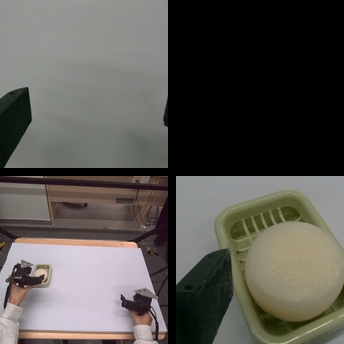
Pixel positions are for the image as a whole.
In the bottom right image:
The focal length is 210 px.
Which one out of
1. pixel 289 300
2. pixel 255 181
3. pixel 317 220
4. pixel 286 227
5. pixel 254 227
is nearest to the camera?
pixel 289 300

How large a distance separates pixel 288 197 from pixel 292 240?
0.063m

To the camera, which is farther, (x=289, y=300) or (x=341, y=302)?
(x=341, y=302)

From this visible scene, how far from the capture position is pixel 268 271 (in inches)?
5.16

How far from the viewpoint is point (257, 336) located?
0.132 m

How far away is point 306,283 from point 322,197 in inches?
5.21

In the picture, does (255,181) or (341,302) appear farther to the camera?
(255,181)

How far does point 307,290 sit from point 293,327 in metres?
0.039

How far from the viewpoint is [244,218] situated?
0.615 ft

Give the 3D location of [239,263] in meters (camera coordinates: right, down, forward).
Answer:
(-0.016, 0.002, 0.170)

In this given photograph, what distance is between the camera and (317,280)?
12.6cm

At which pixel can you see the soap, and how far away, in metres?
(295, 269), 0.129 metres

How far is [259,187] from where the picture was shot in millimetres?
235

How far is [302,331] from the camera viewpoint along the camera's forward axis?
0.131 meters

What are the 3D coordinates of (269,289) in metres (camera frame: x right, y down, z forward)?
(0.006, 0.017, 0.128)

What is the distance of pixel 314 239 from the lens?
0.139m

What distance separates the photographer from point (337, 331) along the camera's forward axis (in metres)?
0.157

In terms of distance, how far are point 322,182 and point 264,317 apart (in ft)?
0.544
